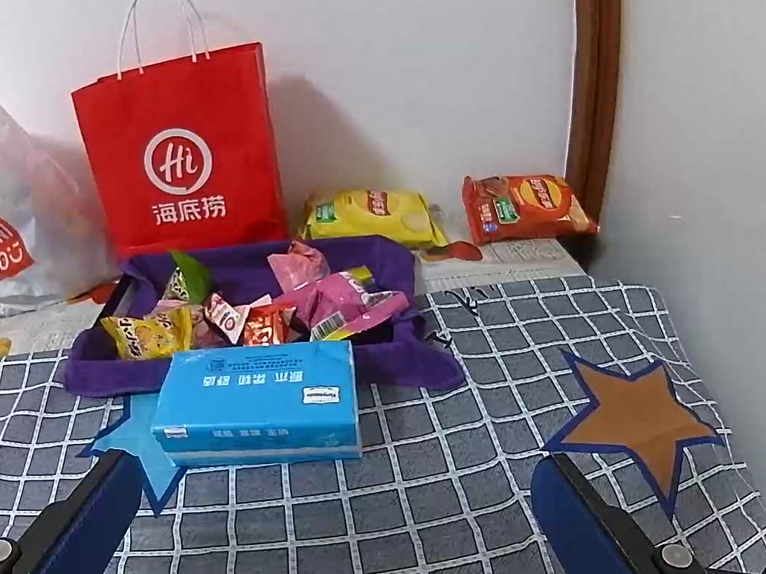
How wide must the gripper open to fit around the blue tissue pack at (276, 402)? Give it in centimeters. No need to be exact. roughly 9 cm
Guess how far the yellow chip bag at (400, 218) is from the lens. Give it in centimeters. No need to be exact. I'd say 58 cm.
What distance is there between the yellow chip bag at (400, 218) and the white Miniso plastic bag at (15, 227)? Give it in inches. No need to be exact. Straight line: 20 in.
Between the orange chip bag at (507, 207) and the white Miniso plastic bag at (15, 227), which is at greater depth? The orange chip bag lies farther out.
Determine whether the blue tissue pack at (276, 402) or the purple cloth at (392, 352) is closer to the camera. the blue tissue pack
